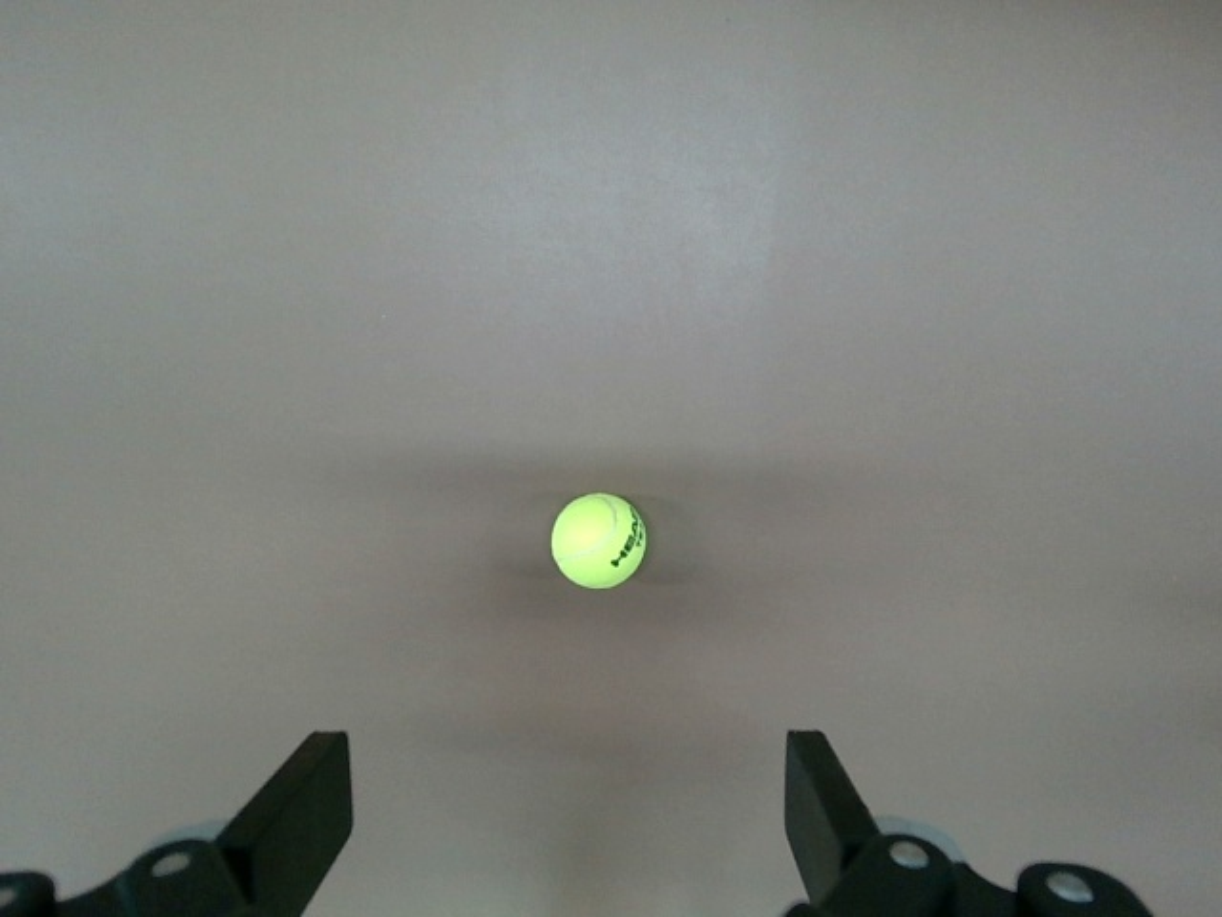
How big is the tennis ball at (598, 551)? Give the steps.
True size ≈ 6.2 cm
Edges: (598, 493), (598, 587)
Apparent size = 587 − 493 = 94 px
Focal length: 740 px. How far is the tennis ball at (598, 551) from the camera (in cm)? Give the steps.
Distance from the camera = focal length × true size / apparent size = 740 × 6.2 / 94 = 48.8 cm
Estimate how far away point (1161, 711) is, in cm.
57.2
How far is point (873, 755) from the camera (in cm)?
58.3
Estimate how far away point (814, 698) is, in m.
0.575
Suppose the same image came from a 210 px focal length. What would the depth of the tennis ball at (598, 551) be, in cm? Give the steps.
Distance from the camera = focal length × true size / apparent size = 210 × 6.2 / 94 = 13.9 cm
